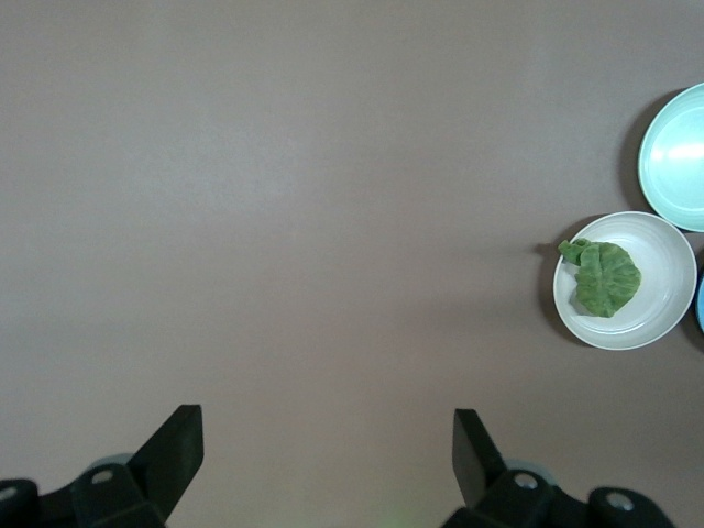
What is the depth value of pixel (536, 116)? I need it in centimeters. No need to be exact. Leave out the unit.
59

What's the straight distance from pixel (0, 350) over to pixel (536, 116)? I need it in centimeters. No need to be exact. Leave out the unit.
87

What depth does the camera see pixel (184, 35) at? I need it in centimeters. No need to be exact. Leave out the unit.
58

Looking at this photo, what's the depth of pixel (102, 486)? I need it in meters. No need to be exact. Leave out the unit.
0.10

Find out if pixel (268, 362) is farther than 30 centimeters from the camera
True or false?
true

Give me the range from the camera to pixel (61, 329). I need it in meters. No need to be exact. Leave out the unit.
0.65

